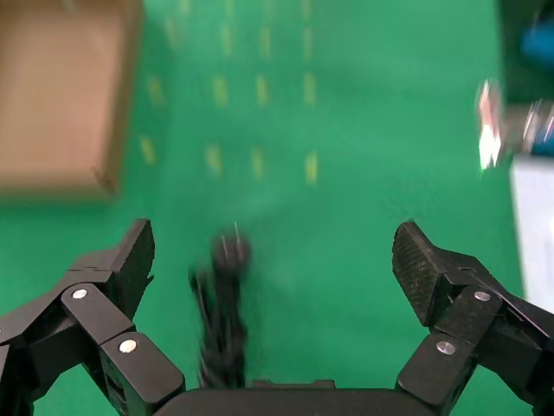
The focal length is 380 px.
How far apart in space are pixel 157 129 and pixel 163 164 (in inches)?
1.48

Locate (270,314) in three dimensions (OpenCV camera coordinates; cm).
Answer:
(-0.6, 8.9, 31.6)

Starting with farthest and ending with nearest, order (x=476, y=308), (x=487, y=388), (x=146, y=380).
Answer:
(x=487, y=388) > (x=476, y=308) > (x=146, y=380)

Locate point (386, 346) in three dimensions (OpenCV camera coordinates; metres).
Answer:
(0.088, 0.112, 0.310)

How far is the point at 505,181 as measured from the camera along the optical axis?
1.170 feet

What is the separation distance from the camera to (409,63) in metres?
0.39

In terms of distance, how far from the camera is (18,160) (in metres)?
0.35

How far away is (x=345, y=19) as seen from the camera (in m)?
0.40

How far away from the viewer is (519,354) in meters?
0.10

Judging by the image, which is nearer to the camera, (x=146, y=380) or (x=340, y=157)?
(x=146, y=380)

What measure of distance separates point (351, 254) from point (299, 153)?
104mm

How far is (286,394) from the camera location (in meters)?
0.07

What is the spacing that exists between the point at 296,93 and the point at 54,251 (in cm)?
26.8

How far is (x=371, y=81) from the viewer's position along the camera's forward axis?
38.2 cm

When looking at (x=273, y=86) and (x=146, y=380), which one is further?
(x=273, y=86)

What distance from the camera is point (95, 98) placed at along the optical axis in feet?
1.21

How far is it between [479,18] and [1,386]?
19.34 inches
